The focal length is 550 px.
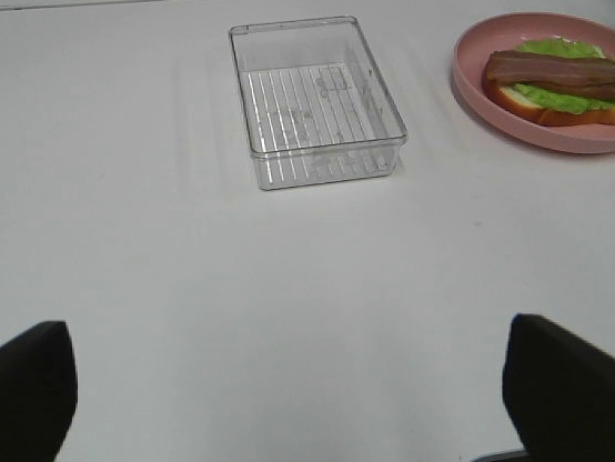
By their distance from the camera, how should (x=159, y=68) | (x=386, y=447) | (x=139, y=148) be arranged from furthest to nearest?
(x=159, y=68) → (x=139, y=148) → (x=386, y=447)

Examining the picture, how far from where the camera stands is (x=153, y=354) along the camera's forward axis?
1.239 ft

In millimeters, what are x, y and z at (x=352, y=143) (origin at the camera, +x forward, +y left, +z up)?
(449, -37, 72)

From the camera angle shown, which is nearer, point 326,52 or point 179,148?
point 179,148

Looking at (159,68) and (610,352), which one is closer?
(610,352)

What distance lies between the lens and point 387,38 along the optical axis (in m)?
0.631

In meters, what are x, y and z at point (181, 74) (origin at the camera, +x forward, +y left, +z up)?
(0.575, 0.134, 0.166)

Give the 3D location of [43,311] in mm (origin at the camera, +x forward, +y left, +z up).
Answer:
(395, 190, -58)

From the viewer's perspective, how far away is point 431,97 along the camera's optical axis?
56.5 cm

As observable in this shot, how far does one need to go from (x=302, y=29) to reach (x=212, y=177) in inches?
7.64

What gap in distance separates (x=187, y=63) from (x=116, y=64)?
76mm

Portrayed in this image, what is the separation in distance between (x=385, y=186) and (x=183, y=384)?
0.239 meters

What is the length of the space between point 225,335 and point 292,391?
0.062m

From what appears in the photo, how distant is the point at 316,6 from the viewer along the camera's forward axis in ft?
2.196

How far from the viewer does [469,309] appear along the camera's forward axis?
0.410 meters

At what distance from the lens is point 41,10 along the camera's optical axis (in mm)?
644

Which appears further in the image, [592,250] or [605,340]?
[592,250]

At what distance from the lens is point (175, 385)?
365mm

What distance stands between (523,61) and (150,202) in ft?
1.249

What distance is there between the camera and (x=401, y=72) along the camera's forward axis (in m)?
0.591

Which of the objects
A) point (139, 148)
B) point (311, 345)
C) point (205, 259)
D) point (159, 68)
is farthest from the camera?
point (159, 68)

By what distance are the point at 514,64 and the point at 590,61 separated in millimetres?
68

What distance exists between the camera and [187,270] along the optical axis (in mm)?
422
